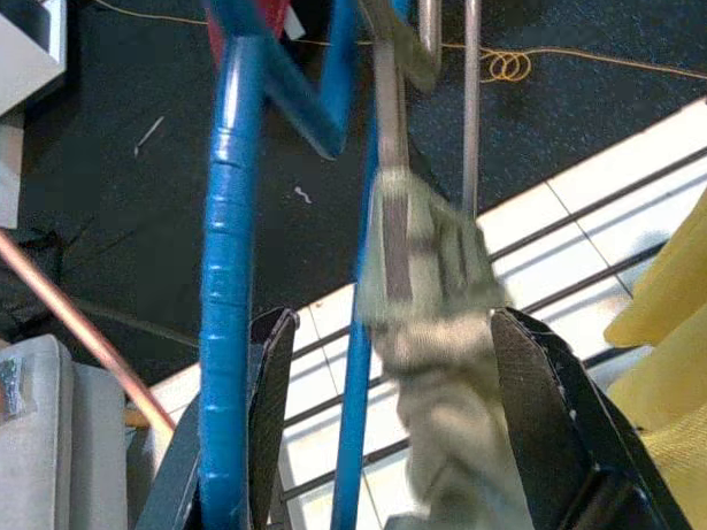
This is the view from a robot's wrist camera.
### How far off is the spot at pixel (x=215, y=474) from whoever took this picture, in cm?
6.4

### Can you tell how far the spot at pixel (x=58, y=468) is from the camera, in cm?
72.3

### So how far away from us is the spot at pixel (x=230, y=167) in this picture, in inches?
2.8

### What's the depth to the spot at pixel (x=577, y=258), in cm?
77.8

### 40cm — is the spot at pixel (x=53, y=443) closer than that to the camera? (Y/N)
N.

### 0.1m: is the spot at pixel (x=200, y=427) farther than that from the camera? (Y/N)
N.

